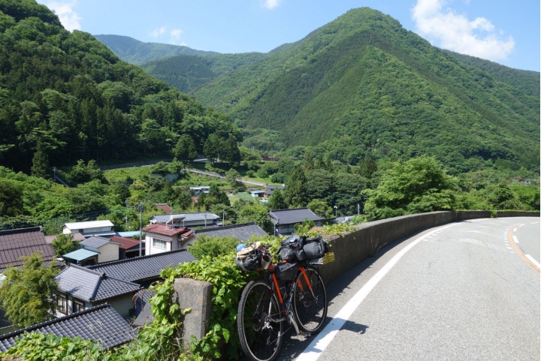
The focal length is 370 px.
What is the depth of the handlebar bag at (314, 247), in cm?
348.8
